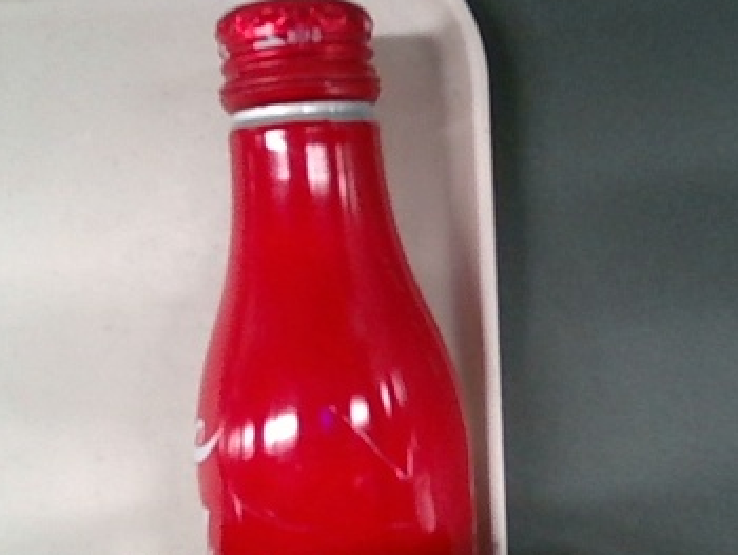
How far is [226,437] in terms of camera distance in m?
0.13

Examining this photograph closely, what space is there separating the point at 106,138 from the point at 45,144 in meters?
0.01

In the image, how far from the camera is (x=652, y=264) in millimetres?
174

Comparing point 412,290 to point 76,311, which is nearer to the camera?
point 412,290

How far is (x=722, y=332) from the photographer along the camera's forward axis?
174 millimetres

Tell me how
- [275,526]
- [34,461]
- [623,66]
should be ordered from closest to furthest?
[275,526] → [623,66] → [34,461]

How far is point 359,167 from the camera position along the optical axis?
12.8 centimetres

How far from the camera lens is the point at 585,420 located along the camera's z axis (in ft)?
0.58

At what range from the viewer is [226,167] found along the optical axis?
179mm

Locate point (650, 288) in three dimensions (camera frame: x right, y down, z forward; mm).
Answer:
(61, 2, 174)

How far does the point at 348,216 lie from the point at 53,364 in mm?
97

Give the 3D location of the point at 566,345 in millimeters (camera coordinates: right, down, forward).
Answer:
(43, 15, 177)

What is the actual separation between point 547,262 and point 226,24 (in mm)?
85

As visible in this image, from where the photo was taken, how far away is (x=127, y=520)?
0.19 m

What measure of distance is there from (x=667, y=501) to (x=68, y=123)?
6.20 inches

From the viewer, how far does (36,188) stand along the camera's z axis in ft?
0.60

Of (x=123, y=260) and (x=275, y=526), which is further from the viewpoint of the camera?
(x=123, y=260)

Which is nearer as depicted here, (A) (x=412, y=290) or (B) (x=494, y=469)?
(A) (x=412, y=290)

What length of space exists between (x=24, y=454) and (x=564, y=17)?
0.16 meters

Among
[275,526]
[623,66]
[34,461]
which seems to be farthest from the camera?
[34,461]

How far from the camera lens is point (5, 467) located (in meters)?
0.19

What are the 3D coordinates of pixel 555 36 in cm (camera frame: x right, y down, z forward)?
(3.9, -5.0, 17.1)

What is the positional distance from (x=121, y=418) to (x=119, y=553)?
0.109 feet
